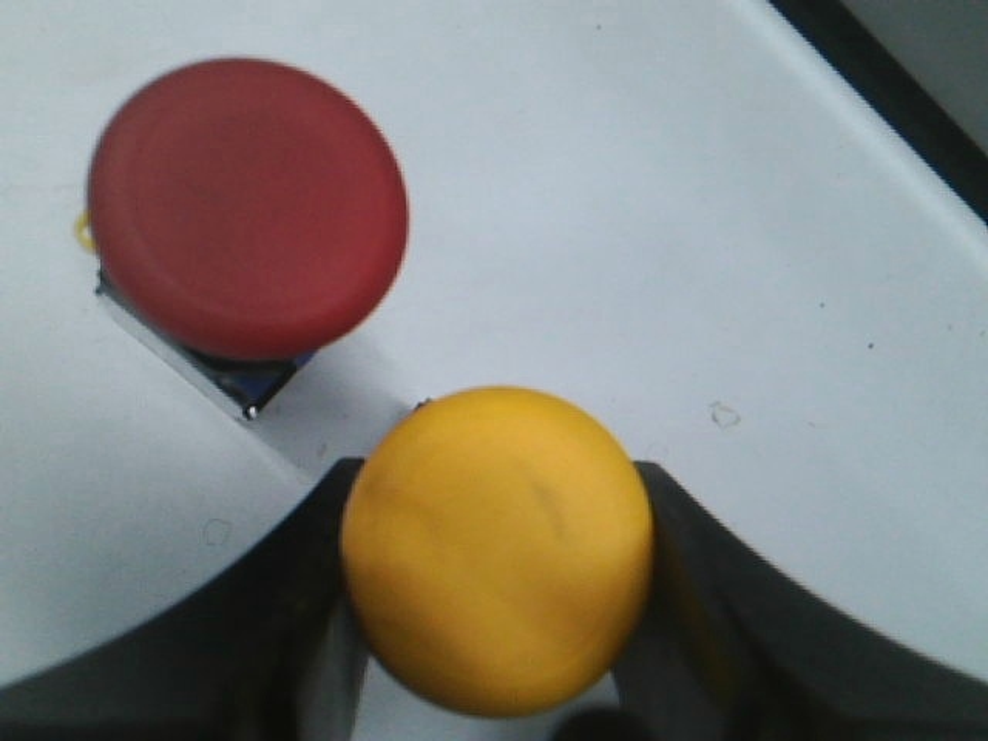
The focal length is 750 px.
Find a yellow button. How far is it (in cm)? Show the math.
Location: (499, 516)
Edges: (343, 551), (652, 551)
Apparent span = 652 - 343 = 309 px
Physical span ~ 4.0 cm
Depth = focal length * physical span / apparent span = 750 * 4.0 / 309 = 9.7 cm
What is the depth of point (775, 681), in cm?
6.8
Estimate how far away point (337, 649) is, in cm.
9.2
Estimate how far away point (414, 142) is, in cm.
19.0
